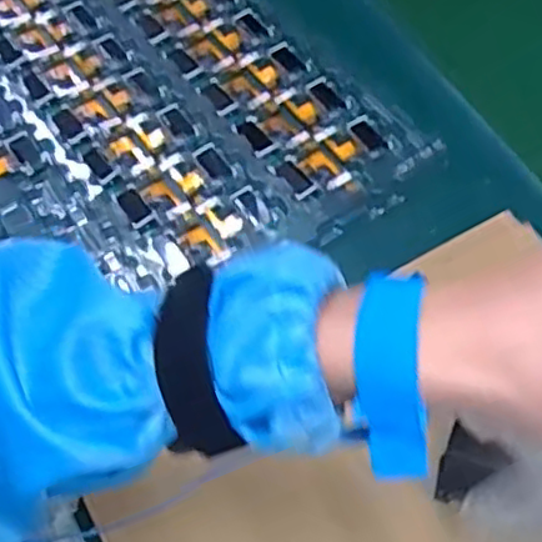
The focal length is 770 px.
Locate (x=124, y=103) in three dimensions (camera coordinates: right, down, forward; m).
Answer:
(-0.101, -0.115, 0.541)

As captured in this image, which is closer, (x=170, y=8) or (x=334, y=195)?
(x=334, y=195)

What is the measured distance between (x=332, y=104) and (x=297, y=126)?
0.098 feet

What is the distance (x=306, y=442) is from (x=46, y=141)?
13.35 inches

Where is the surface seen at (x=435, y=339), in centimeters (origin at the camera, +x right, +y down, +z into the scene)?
(5.1, 2.1, 23.7)

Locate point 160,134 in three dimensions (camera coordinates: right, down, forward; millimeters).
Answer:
(-75, -91, 526)

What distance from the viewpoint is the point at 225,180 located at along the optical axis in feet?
1.641

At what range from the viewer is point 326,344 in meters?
0.249

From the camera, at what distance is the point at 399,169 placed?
48.4 cm

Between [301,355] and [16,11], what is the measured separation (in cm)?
46.8

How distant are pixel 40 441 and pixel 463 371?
0.453ft

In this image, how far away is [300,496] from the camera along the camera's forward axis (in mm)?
371

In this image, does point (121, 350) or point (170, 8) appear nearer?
point (121, 350)

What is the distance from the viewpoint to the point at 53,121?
53.6 centimetres

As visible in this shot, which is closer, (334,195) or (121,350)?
(121,350)

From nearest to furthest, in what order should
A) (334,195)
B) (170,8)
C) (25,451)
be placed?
(25,451), (334,195), (170,8)

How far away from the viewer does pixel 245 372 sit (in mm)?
247

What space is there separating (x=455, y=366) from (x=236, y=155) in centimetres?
30.4

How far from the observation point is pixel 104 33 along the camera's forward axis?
1.903 ft

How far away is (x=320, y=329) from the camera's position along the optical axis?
24.9cm

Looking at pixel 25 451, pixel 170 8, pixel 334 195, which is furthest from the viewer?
pixel 170 8

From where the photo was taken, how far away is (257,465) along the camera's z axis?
372mm

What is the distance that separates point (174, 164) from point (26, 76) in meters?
0.137
